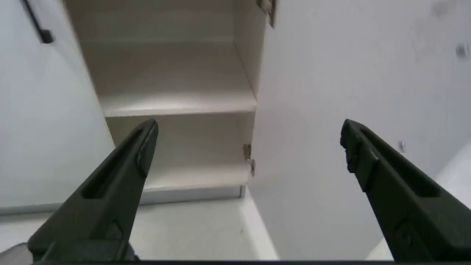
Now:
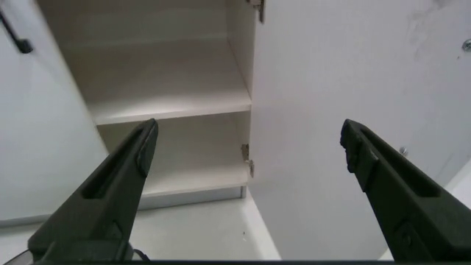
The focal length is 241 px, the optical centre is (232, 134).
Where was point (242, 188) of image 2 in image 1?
[241, 187]
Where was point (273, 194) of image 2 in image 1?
[273, 192]
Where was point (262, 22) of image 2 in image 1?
[272, 26]
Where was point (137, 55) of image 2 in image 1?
[147, 53]
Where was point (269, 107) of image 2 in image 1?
[274, 108]
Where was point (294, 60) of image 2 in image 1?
[301, 63]
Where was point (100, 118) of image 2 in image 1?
[109, 110]
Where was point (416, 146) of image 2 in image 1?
[412, 139]
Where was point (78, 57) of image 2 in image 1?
[89, 51]
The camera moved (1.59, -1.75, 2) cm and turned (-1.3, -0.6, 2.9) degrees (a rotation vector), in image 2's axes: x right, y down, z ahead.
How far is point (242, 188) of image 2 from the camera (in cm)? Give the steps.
In image 1: (241, 187)
Lens distortion: small
With the camera's turn undone = (241, 187) rotated by (1.3, 0.6, -2.9) degrees = (246, 181)
Parallax in y = 181 − 188 = -7 px, too small to triangulate
Depth ≈ 81.6 cm
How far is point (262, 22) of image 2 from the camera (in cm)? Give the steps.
In image 1: (272, 26)
Lens distortion: small
With the camera's turn undone = (272, 26) rotated by (1.3, 0.6, -2.9) degrees = (269, 17)
Parallax in x = 269 − 262 = 7 px, too small to triangulate
Depth ≈ 42.4 cm
